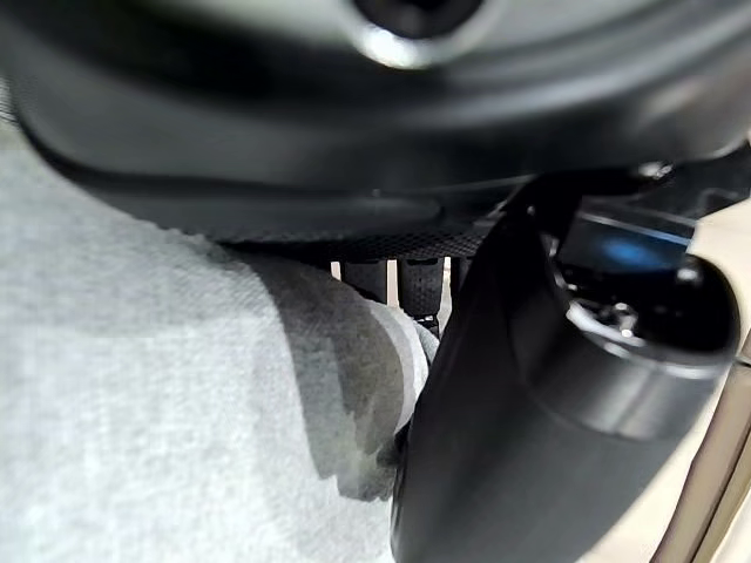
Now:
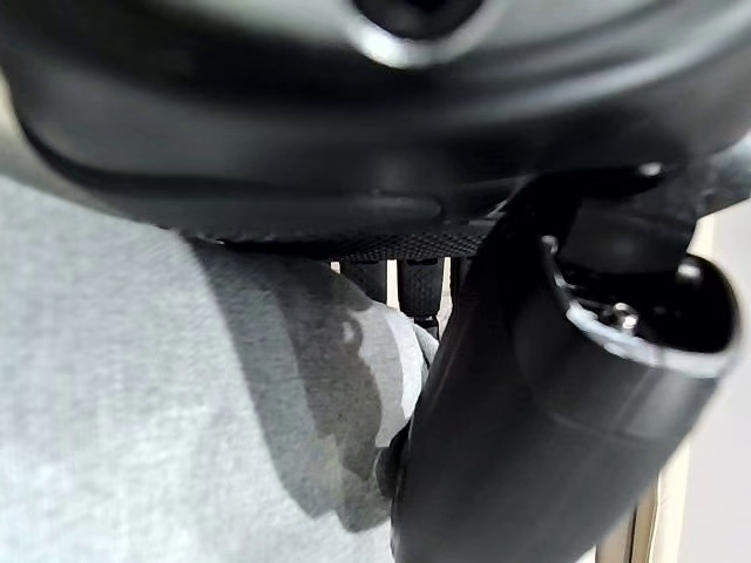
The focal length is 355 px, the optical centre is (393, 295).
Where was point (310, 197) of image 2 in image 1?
on the gripper
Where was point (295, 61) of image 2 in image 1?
on the gripper
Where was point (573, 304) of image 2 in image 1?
on the gripper
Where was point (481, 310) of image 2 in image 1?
on the gripper
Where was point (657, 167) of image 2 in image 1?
on the gripper
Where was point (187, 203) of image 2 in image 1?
on the gripper
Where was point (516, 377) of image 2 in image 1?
on the gripper
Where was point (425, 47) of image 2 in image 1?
moved
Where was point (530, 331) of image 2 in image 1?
on the gripper
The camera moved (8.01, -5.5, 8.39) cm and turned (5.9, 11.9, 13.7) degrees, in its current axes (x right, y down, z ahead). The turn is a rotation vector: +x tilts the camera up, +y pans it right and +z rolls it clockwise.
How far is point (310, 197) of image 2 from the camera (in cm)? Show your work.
Match in image 1: it moves with the camera, so can't triangulate
Estimated depth ≈ 6.6 cm
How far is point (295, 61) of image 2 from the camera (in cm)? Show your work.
Match in image 1: it moves with the camera, so can't triangulate
Estimated depth ≈ 4.6 cm
